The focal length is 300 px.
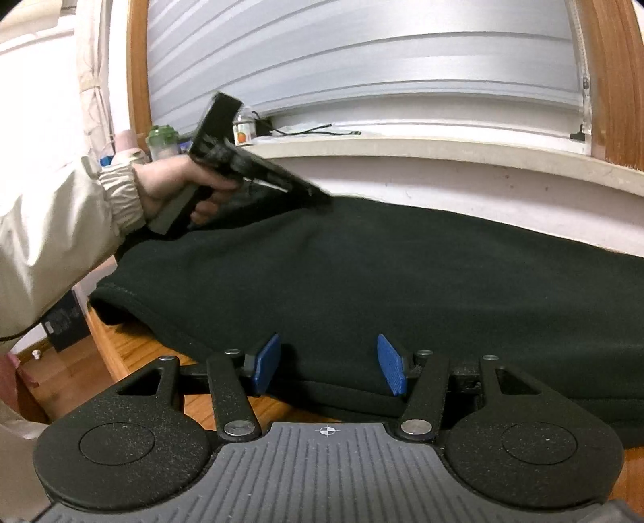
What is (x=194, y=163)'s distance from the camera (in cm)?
28.7

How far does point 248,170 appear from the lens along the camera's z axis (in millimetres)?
288

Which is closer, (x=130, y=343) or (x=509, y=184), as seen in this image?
(x=130, y=343)

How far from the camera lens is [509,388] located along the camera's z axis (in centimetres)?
7.6

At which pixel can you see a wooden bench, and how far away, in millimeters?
(133, 350), 168 millimeters

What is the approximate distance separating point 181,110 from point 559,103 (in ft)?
3.32

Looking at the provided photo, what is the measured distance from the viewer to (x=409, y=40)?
0.35 m

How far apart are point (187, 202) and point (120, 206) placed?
0.264 feet

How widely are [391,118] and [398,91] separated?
2.10 inches

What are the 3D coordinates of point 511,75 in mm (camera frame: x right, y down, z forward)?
(252, -273, 286)

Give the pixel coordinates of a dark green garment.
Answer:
(403,282)

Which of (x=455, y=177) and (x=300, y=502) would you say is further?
(x=455, y=177)

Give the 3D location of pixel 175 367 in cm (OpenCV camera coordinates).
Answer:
(-4.7, 2.9, 8.1)

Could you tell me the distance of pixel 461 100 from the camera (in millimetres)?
360

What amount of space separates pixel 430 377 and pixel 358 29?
21.26 inches

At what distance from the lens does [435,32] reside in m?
0.31

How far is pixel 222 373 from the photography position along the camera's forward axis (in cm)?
8.1

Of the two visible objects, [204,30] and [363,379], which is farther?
[204,30]

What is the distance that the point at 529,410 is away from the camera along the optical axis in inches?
2.21
